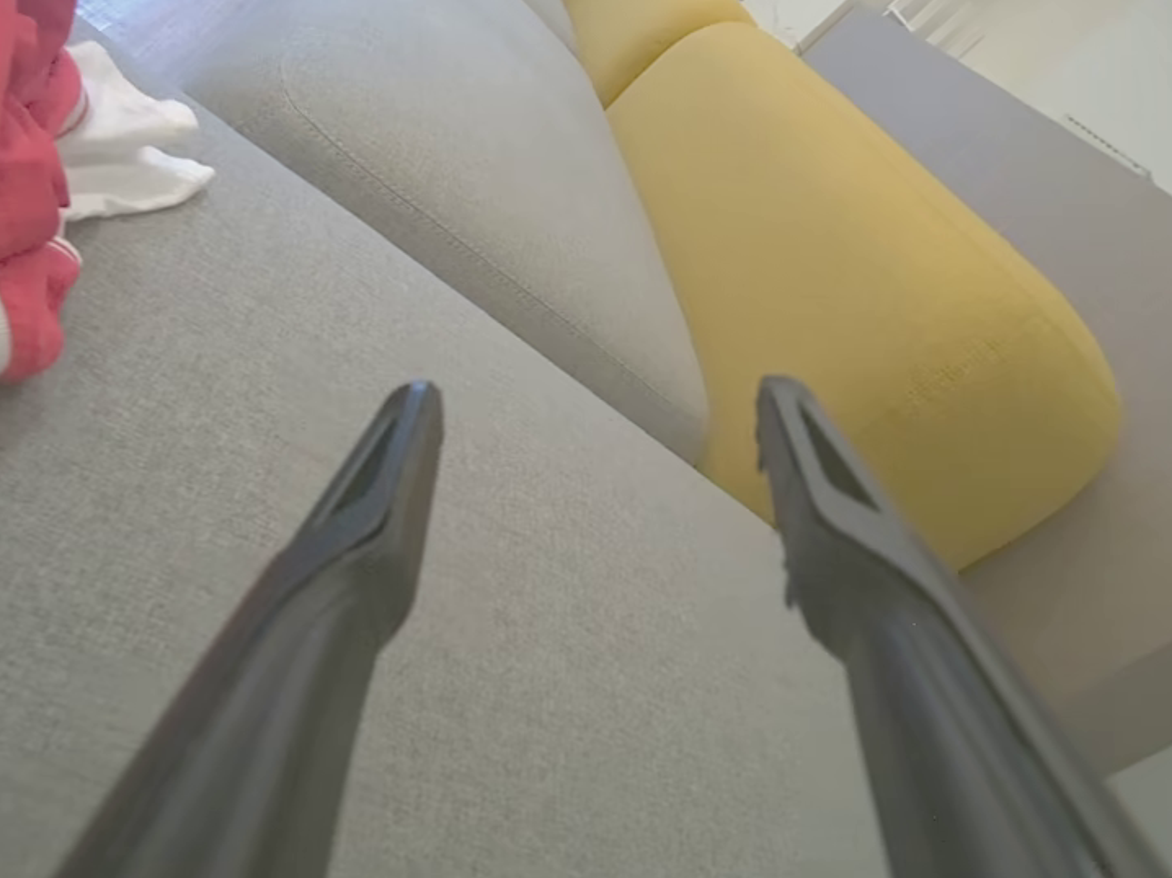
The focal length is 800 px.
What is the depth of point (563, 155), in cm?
95.2
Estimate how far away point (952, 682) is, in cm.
6.3
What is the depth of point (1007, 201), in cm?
121.6
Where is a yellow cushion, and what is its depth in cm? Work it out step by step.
Location: (857, 289)
Edge pixels: (706, 453), (944, 188)
Size in pixels = √((944 - 706)² + (453 - 188)²) = 356 px
True size ≈ 42.4 cm
Depth = focal length × true size / size in pixels = 800 × 42.4 / 356 = 95.3 cm
